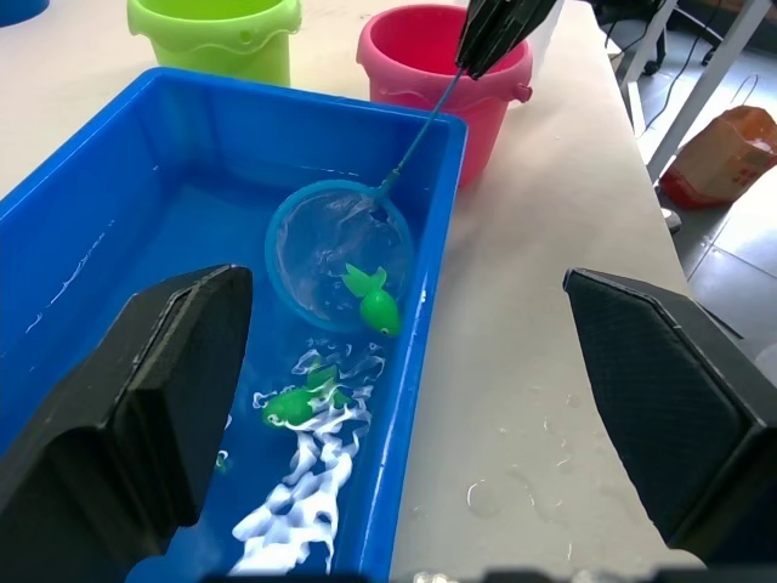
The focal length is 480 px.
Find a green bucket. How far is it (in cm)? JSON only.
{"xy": [220, 37], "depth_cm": 30.2}
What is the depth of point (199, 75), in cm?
29.0
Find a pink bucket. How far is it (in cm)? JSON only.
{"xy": [408, 43], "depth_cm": 33.9}
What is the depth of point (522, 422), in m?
0.238
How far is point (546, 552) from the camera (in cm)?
20.0
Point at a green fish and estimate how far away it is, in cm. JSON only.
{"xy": [289, 407], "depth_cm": 20.7}
